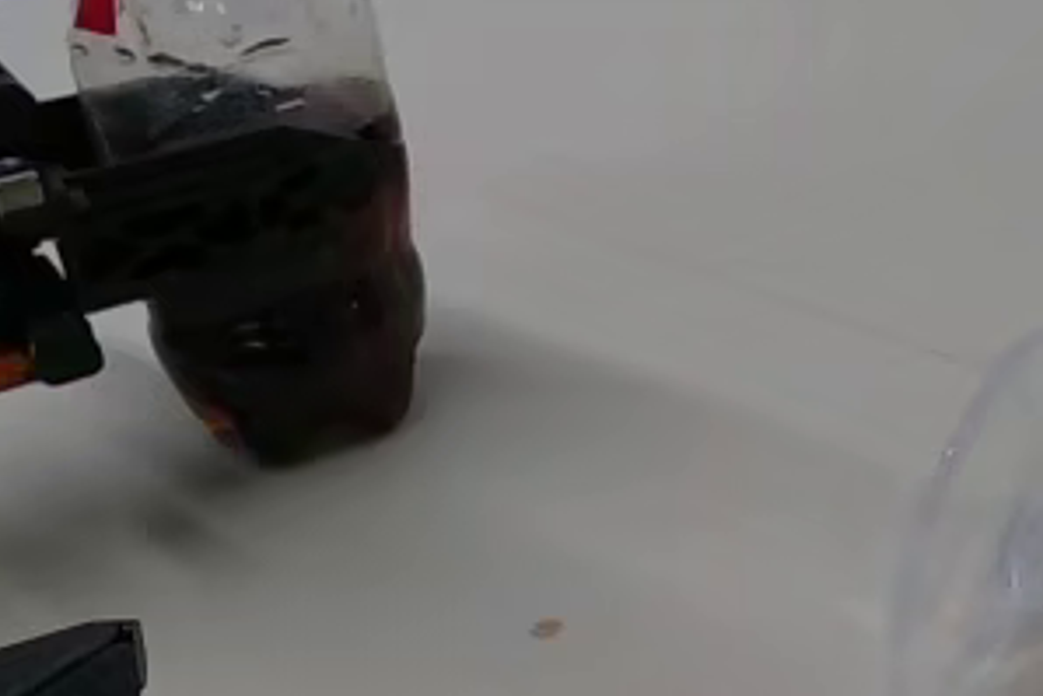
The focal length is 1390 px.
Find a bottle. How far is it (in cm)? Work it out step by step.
Pixel: (229, 75)
Edges: (85, 105), (375, 37)
Apparent span = √((375 − 85)² + (105 − 37)²) = 298 px
True span ≈ 6.1 cm
Distance from the camera = focal length × true span / apparent span = 1390 × 6.1 / 298 = 28.5 cm
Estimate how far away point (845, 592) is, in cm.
26.3
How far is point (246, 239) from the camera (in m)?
0.287
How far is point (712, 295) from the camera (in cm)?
36.0
